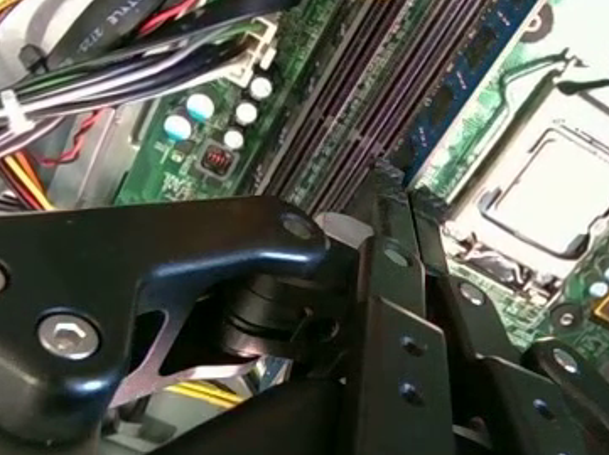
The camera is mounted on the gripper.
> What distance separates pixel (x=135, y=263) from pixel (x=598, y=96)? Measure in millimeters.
Roughly 152 mm in a straight line.
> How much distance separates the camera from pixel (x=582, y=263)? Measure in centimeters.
About 21.6 cm from the camera.
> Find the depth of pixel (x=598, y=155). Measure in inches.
Roughly 7.7 in.
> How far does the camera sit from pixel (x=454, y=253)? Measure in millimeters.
I'd estimate 217 mm.
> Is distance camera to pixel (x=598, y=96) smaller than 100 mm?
No.
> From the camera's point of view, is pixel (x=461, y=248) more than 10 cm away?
Yes.
